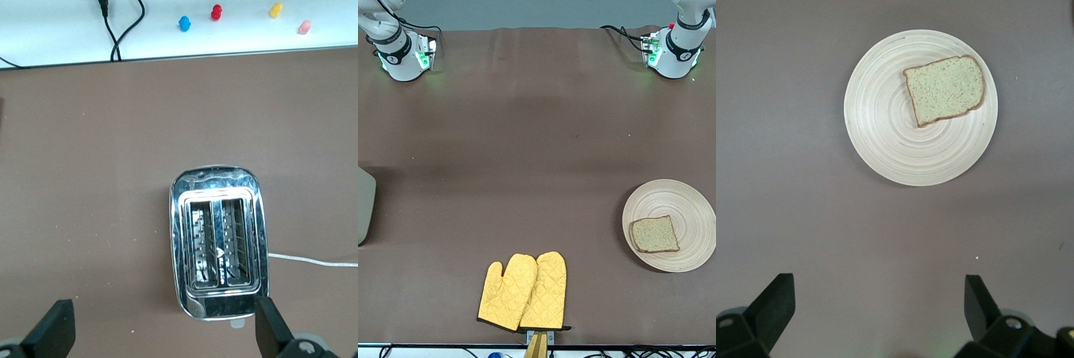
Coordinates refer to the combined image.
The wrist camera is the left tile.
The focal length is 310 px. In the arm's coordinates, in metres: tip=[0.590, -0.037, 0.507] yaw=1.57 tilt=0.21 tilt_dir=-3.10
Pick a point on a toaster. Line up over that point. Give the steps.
Toaster: pixel (219, 242)
Where the gripper would land: (179, 248)
Offset right in the picture ≈ 0.065 m
Offset up in the picture ≈ 0.008 m
Picture right, in the arm's axes = (cos(yaw), sin(yaw)) = (cos(1.57), sin(1.57)) = (0.001, 1.000)
Picture up, in the arm's axes = (-sin(yaw), cos(yaw)) = (-1.000, 0.001)
Move = offset right × picture right + offset up × picture up = 0.065 × (0.001, 1.000) + 0.008 × (-1.000, 0.001) = (-0.008, 0.065) m
Target = tip + move = (0.590, -0.037) + (-0.008, 0.065) = (0.582, 0.028) m
Distance to move = √((-0.008)² + 0.065²) = 0.065 m
Lined up before moving (within 0.02 m)? 0.065 ≥ 0.02, so no
